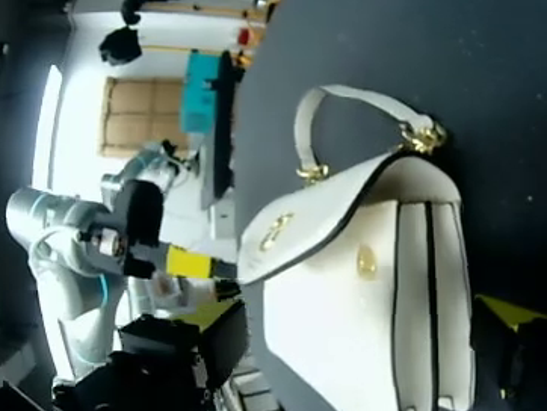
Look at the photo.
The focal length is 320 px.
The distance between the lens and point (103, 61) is 2.67 m.
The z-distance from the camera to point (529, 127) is 0.10 m.
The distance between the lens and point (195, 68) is 1.42 m.
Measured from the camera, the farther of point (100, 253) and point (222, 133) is point (222, 133).
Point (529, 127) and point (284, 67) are 0.38 m apart.
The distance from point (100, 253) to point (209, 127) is 1.32 m.
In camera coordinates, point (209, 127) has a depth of 1.59 m.
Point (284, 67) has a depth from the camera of 0.43 m.
